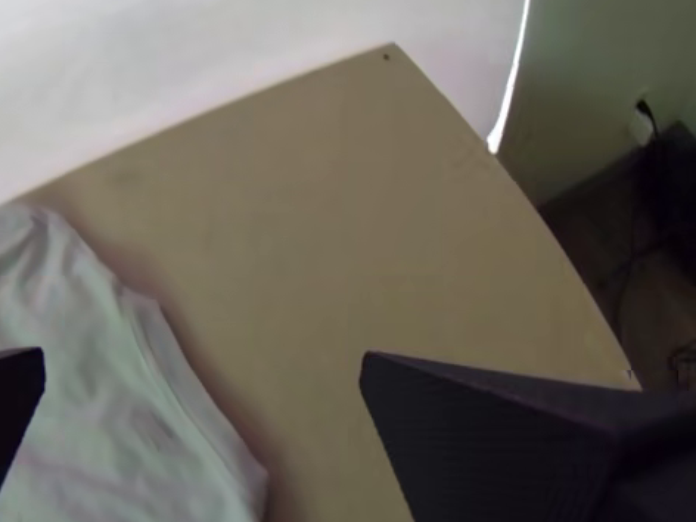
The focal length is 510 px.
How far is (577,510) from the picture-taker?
0.173ft

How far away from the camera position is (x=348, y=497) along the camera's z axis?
1.015 feet

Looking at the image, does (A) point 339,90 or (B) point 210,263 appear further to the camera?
(A) point 339,90

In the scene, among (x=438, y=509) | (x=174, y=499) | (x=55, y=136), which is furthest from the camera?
(x=55, y=136)

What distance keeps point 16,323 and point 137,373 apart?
13.2 centimetres

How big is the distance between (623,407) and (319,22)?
52.3 centimetres

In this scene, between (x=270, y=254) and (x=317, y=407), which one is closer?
(x=317, y=407)

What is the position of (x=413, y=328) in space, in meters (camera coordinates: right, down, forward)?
(0.049, 0.048, 0.365)

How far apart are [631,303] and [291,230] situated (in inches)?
47.80

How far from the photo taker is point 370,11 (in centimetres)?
52.0

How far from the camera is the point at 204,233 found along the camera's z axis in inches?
16.00

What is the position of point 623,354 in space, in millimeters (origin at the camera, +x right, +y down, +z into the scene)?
(218, 72, 347)

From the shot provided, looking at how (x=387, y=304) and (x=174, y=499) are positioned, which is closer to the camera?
(x=174, y=499)

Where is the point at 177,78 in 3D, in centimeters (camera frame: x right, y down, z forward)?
(-16.6, -18.6, 46.9)

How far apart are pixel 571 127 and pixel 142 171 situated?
91.3 centimetres

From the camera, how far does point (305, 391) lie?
34.4cm

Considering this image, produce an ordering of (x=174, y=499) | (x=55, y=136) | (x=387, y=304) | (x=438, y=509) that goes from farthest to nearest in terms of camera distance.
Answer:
(x=55, y=136) > (x=387, y=304) > (x=174, y=499) > (x=438, y=509)

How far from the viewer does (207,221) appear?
0.412 meters

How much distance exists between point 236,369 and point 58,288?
0.591 ft

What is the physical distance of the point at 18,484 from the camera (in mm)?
299

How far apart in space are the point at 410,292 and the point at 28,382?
0.313m

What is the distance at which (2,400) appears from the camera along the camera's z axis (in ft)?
0.241

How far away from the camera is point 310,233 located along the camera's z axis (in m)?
0.404
